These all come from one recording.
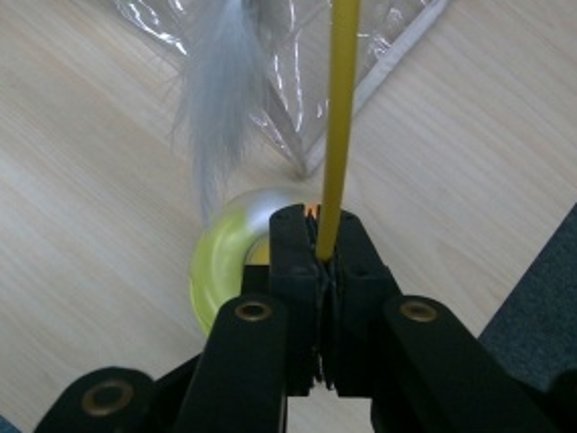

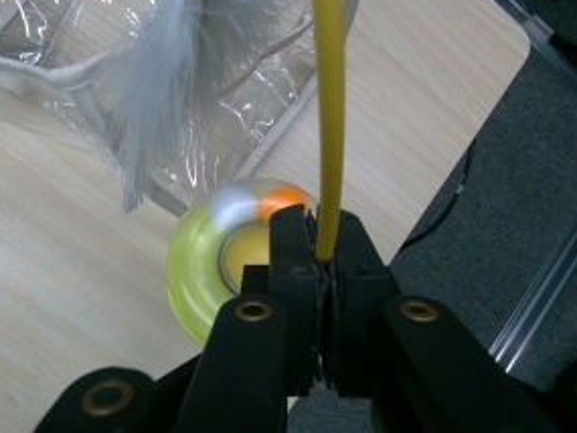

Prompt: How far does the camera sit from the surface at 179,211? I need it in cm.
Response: About 37.7 cm.

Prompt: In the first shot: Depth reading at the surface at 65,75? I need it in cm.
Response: About 27.6 cm.

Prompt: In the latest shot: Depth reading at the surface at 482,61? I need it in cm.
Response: About 45.1 cm.

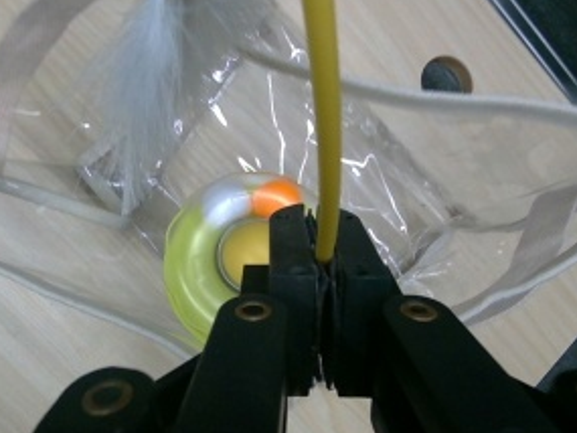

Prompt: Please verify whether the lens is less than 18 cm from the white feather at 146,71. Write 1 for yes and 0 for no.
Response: 0

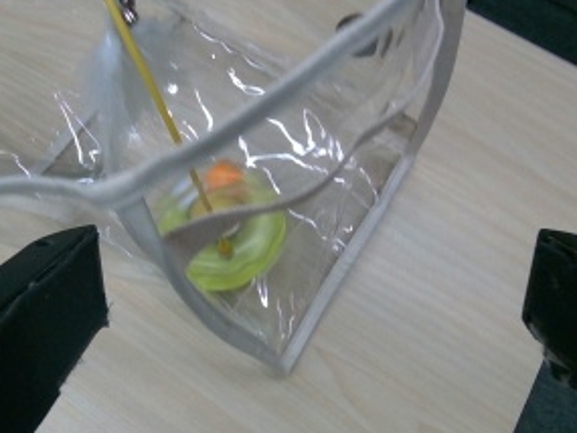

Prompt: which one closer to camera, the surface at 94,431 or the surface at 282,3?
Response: The surface at 94,431.

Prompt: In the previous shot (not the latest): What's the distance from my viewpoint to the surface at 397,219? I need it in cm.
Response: About 37.2 cm.

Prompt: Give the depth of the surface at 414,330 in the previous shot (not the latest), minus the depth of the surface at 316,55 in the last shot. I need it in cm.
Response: -8.0 cm.

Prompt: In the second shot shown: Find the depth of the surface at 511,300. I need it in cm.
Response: About 115.7 cm.

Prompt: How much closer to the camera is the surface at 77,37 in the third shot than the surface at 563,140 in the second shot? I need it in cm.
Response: 88.6 cm.

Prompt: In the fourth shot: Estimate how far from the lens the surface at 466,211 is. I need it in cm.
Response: About 35.5 cm.

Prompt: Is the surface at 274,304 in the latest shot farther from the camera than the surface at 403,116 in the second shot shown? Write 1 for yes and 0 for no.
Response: 0

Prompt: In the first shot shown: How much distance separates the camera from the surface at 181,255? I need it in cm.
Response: About 27.4 cm.

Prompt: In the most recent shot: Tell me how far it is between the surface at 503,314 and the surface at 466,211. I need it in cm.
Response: About 8.2 cm.

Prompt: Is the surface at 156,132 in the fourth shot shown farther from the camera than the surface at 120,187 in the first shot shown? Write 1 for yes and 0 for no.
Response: 1

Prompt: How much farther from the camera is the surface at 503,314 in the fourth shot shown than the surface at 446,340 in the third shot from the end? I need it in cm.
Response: 26.5 cm.

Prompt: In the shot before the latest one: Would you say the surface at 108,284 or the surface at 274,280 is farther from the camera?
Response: The surface at 108,284.

